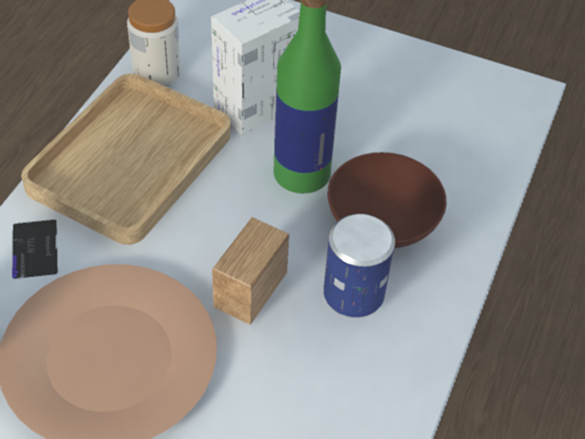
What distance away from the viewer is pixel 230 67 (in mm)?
1299

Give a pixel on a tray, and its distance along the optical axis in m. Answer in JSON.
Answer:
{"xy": [127, 157], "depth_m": 1.333}

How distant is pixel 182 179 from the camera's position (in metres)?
1.28

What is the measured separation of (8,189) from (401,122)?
103.8cm

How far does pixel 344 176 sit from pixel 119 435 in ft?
1.43

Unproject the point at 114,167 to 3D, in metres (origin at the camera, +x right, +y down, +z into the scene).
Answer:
(-0.233, -0.068, 1.321)

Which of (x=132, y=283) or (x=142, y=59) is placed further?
(x=142, y=59)

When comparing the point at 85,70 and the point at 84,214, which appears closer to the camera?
the point at 84,214

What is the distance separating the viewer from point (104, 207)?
50.32 inches

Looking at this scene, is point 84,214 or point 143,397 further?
point 84,214

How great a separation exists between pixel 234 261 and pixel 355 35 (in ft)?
1.71

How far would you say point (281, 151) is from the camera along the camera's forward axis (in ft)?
4.16

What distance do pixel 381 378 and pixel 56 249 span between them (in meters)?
0.43

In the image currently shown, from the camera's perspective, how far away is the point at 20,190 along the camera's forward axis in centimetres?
129.4

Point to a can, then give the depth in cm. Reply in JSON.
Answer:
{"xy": [357, 265], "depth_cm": 110.6}

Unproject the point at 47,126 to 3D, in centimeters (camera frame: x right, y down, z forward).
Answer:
(-54.4, -20.6, 223.6)

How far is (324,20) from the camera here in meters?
1.13

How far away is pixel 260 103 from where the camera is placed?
53.11 inches

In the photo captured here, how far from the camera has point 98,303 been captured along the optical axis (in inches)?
46.54
